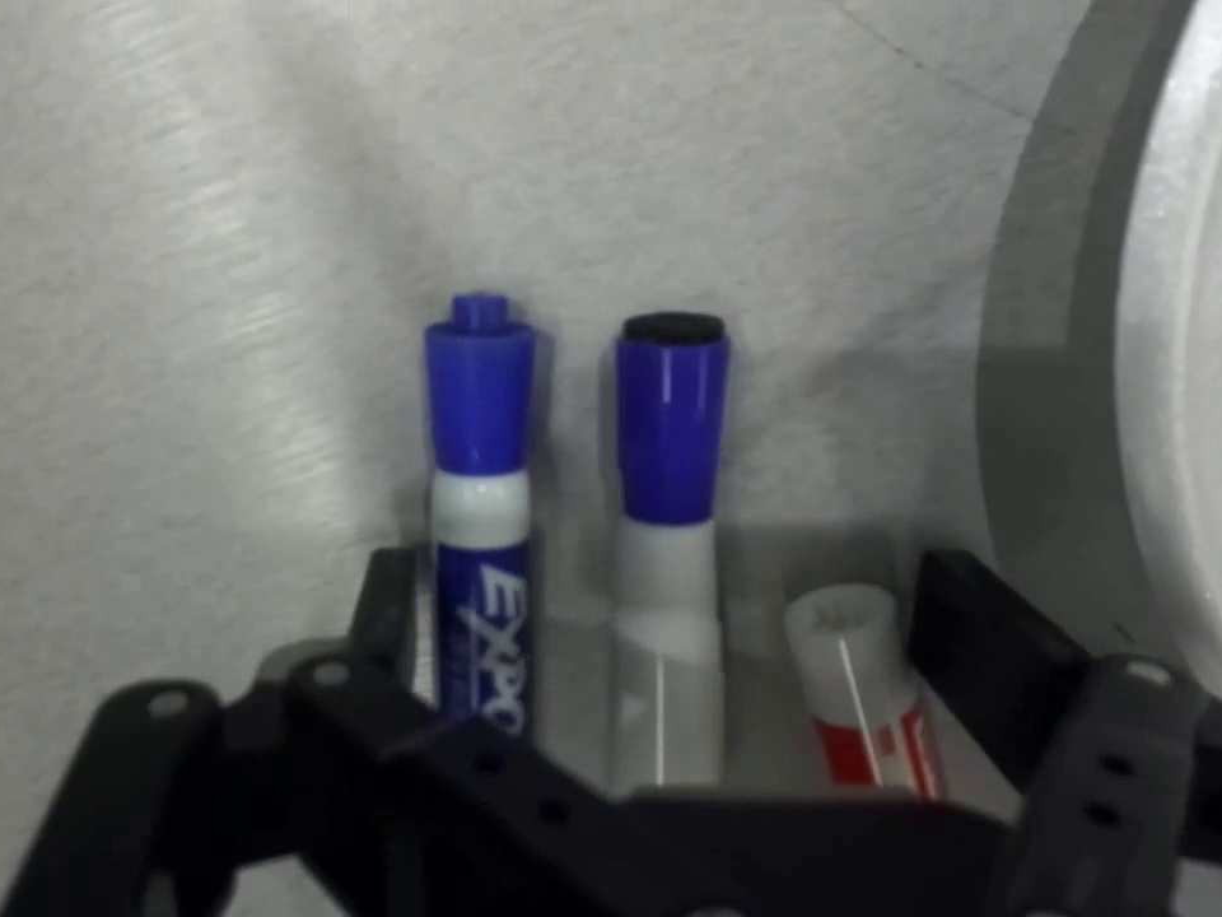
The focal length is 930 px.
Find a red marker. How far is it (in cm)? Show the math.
Location: (866, 702)
Opposite edges: (808, 715), (919, 681)
Size in pixels = sqrt((919 - 808)^2 + (715 - 681)^2) = 116 px
True size ≈ 1.9 cm
Distance from the camera = focal length * true size / size in pixels = 930 * 1.9 / 116 = 15.2 cm
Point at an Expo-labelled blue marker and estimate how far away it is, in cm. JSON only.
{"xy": [480, 409], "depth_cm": 14.8}
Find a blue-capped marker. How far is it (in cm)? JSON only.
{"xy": [671, 433], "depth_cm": 14.8}
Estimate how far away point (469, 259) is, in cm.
15.8
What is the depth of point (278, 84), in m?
0.152
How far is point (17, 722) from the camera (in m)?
0.190
